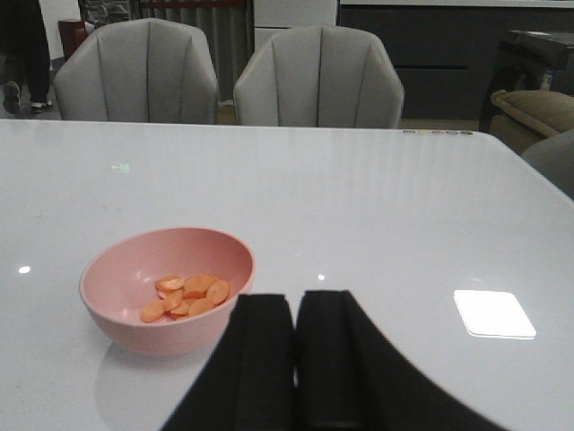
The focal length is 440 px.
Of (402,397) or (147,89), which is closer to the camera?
(402,397)

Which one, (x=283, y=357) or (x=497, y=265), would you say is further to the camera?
(x=497, y=265)

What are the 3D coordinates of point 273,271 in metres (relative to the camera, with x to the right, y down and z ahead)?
(-0.011, 0.068, 0.453)

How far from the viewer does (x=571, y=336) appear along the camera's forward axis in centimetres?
37.6

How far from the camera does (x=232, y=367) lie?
82 millimetres

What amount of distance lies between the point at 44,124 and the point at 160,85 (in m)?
0.47

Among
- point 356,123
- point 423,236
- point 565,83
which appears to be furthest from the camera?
point 565,83

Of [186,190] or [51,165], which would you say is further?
[51,165]

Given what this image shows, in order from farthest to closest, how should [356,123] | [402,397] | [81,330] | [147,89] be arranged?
1. [147,89]
2. [356,123]
3. [81,330]
4. [402,397]

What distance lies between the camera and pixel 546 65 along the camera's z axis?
5.104 feet

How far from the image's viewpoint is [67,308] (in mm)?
401

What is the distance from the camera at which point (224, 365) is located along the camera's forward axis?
0.271ft

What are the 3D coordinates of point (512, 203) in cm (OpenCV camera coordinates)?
(30.8, -0.2, 60.0)

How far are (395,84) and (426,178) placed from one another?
0.57m

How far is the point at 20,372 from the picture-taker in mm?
334

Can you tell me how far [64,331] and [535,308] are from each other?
0.42 metres

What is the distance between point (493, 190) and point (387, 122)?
0.59 meters

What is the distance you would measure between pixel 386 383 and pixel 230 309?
10.41 inches

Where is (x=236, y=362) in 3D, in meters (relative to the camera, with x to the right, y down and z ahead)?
(-0.009, 0.029, 0.083)

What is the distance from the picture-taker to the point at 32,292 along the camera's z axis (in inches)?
16.54

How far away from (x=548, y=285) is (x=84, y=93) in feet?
4.08

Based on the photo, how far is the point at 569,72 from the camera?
58.66 inches

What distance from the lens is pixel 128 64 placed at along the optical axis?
4.323 ft
